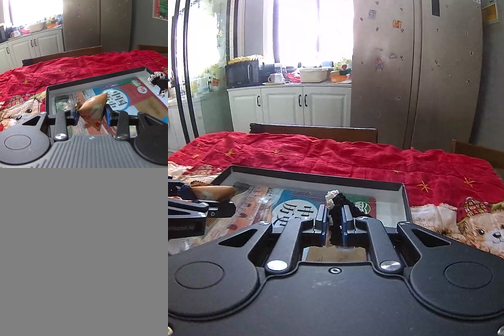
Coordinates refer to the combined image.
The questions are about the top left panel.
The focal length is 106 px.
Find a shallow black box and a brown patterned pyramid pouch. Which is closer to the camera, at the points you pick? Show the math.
Shallow black box: pixel (47, 97), depth ≈ 23.3 cm
Brown patterned pyramid pouch: pixel (94, 109), depth ≈ 13.0 cm
Comparison: 13.0 < 23.3
Closer: brown patterned pyramid pouch
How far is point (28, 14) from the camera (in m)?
1.38
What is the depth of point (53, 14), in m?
1.40
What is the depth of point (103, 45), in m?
1.33
